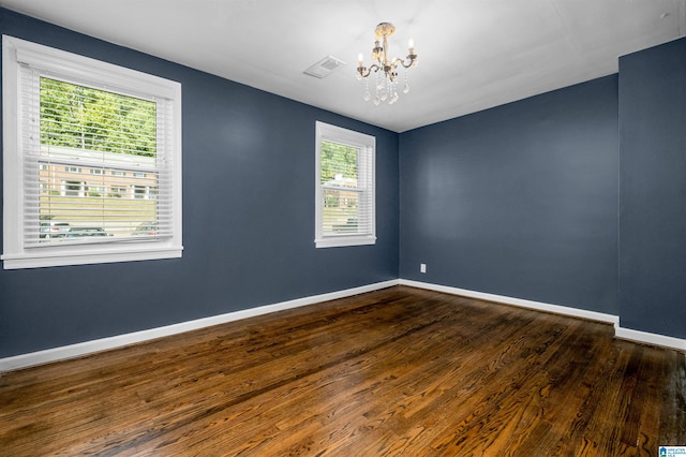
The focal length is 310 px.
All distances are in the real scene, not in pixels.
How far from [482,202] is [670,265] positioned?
2.01 metres

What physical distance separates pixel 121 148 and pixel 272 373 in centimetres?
232

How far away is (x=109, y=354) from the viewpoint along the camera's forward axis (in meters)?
2.53

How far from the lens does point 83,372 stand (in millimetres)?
2232

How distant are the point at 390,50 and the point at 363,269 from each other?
3.00 meters

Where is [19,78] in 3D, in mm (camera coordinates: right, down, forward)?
(-2385, -1104, 2293)

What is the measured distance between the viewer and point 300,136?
13.0 feet

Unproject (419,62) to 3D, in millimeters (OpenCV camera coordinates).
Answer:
(739, -1596, 2994)

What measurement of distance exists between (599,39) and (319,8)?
2361 millimetres

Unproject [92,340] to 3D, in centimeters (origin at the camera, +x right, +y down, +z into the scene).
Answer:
(-206, 92, 256)

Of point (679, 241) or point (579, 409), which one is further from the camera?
point (679, 241)

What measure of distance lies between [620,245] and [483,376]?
77.0 inches

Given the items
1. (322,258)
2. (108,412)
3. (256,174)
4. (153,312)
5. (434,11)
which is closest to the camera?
(108,412)

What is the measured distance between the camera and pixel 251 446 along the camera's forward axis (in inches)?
59.2

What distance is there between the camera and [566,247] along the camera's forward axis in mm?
3625

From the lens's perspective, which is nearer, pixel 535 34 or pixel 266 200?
pixel 535 34

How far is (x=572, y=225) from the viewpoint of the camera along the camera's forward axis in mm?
3572

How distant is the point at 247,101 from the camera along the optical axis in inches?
137

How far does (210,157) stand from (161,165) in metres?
0.46

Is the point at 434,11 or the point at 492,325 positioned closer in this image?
the point at 434,11

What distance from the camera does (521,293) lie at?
3.99 m

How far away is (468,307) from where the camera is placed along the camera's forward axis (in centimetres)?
393

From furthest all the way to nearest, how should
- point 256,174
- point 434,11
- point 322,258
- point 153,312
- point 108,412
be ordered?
1. point 322,258
2. point 256,174
3. point 153,312
4. point 434,11
5. point 108,412
